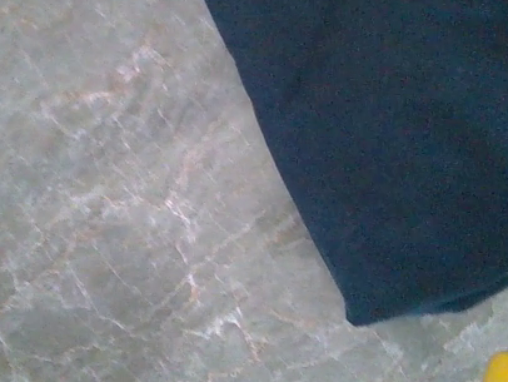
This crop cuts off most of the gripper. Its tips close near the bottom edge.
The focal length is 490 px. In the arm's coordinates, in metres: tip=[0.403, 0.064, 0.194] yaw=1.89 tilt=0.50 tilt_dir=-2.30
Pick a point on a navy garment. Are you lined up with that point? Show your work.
Navy garment: at (428, 49)
Going straight down, the gripper lands at: (318, 256)
Offset right in the image ≈ 0.050 m
Offset up in the image ≈ 0.097 m
Image right, in the arm's axes = (cos(yaw), sin(yaw)) = (cos(1.89), sin(1.89)) = (-0.314, 0.949)
Image up, in the arm's axes = (-sin(yaw), cos(yaw)) = (-0.949, -0.314)
Move = offset right · image right + offset up · image up = 0.050 · (-0.314, 0.949) + 0.097 · (-0.949, -0.314) = (-0.108, 0.017) m
Target = tip + move = (0.403, 0.064) + (-0.108, 0.017) = (0.295, 0.081) m
Distance to move = √((-0.108)² + 0.017²) = 0.109 m
Lined up (within 0.02 m)? 0.109 ≥ 0.02, so no
